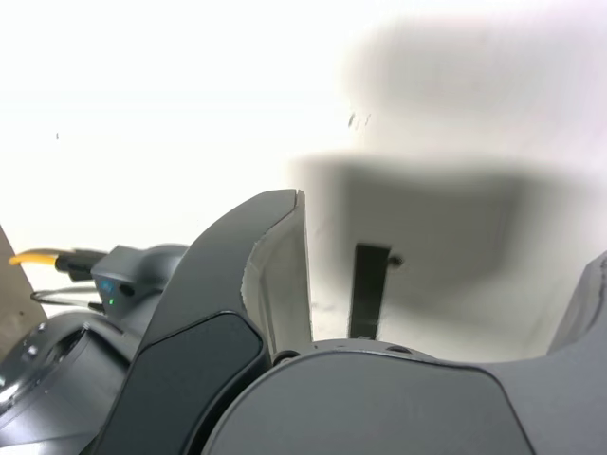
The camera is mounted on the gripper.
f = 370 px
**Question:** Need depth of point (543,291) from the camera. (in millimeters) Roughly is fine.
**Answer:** I'd estimate 206 mm.

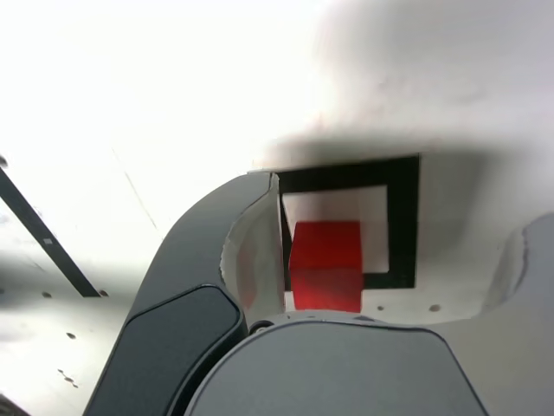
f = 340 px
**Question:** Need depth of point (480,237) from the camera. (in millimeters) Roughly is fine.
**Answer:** I'd estimate 204 mm.

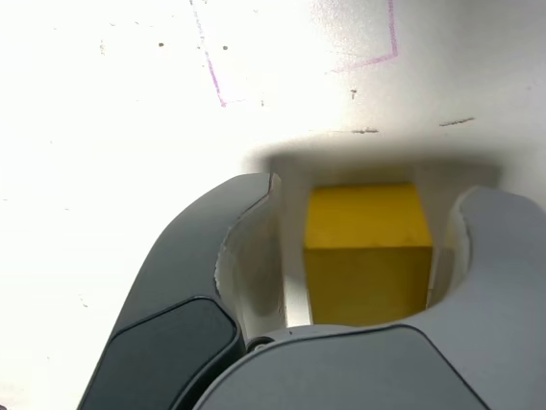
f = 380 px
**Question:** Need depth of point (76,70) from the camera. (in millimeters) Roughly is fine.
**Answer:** I'd estimate 142 mm.

